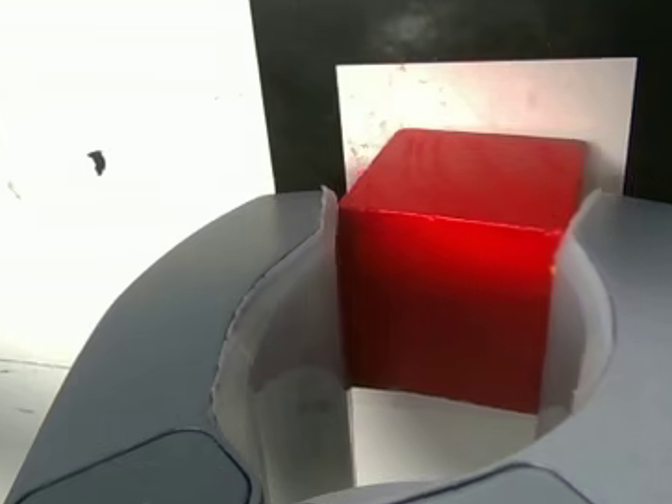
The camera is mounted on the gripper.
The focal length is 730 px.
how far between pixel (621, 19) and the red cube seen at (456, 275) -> approx. 0.063 m
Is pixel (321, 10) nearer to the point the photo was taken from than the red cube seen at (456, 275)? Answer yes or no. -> no
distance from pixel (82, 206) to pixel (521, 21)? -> approx. 0.122 m
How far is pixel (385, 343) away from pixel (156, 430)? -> approx. 0.062 m
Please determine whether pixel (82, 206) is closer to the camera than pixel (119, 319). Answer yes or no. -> no
